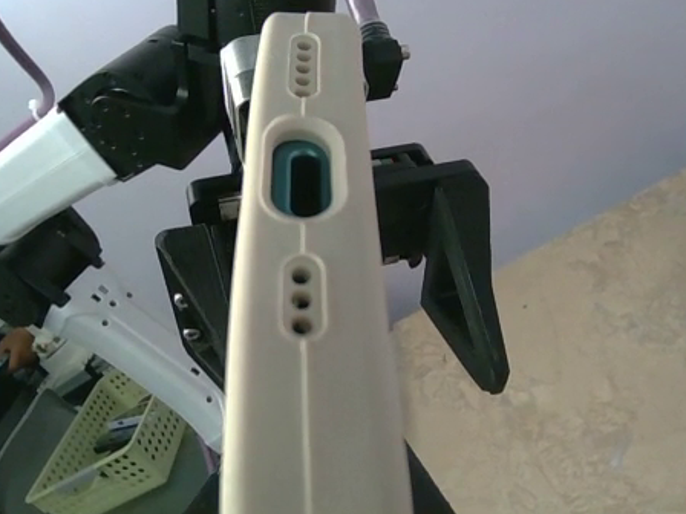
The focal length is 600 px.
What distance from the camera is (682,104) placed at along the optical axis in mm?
702

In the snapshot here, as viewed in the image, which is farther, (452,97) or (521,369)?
(452,97)

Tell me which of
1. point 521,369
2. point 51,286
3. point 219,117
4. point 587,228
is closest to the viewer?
point 219,117

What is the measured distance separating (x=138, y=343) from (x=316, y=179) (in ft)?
1.486

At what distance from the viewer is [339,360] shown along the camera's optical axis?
0.061 metres

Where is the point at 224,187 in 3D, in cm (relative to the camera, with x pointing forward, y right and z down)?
(23.2, -4.6, -2.7)

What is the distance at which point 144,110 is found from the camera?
29.7 cm

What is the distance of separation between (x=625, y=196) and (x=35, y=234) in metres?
0.667

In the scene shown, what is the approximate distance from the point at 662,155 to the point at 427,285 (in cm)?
60.2

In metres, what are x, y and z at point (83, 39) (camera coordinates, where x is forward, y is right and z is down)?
(0.695, -0.310, -0.261)

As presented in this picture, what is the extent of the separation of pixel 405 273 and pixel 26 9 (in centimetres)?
57.1

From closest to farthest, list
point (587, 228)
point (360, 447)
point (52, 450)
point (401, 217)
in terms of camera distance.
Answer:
point (360, 447)
point (401, 217)
point (587, 228)
point (52, 450)

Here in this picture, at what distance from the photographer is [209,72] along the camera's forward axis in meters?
0.292

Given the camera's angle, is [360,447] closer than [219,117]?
Yes

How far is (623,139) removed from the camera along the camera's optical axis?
2.378ft

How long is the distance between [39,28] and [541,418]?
0.697 metres

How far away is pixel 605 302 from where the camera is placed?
606 millimetres

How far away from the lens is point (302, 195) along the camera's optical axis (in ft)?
0.264

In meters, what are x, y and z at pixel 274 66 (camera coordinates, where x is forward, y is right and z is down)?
(0.094, -0.011, -0.030)

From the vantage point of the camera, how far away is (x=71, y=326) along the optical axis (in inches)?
18.93

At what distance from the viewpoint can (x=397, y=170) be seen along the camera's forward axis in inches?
9.29

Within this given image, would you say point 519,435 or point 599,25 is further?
point 599,25

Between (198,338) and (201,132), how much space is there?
0.412ft
